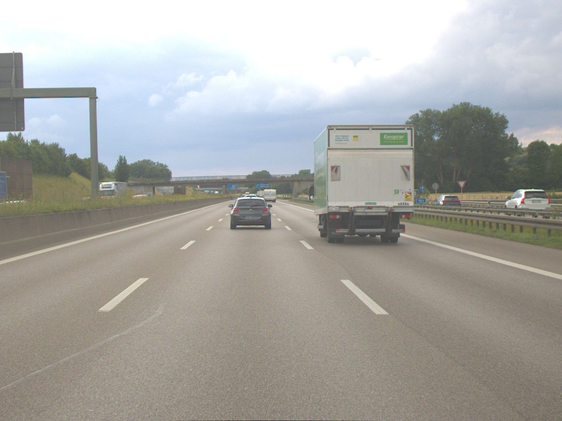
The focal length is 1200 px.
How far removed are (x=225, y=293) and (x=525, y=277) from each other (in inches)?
245

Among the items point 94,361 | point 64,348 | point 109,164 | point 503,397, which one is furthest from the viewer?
point 109,164

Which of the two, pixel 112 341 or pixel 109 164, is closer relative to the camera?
pixel 112 341

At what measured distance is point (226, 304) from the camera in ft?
53.2

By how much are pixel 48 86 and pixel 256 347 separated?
181 ft

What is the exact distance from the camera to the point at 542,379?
9.91 m

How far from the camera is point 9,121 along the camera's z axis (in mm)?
65926

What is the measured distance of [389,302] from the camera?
16570 mm

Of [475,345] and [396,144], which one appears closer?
[475,345]

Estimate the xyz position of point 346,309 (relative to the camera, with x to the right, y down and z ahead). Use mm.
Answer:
(844, 1276, 15520)

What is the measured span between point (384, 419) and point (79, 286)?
11724mm

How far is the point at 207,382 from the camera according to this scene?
31.3ft

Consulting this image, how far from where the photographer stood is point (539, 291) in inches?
729

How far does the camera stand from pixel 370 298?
17235 millimetres

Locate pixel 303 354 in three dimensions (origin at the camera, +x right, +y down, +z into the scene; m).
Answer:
(0.21, 1.34, 11.23)

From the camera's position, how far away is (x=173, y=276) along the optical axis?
69.4ft

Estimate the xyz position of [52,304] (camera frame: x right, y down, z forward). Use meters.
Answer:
(-3.07, 1.26, 16.19)

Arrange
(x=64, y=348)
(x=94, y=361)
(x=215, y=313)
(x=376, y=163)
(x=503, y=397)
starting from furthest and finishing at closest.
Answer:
1. (x=376, y=163)
2. (x=215, y=313)
3. (x=64, y=348)
4. (x=94, y=361)
5. (x=503, y=397)

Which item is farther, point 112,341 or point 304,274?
point 304,274

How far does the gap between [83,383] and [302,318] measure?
208 inches

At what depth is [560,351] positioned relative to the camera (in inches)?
454

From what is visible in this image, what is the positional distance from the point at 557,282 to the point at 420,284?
2361 mm

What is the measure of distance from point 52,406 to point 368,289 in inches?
418
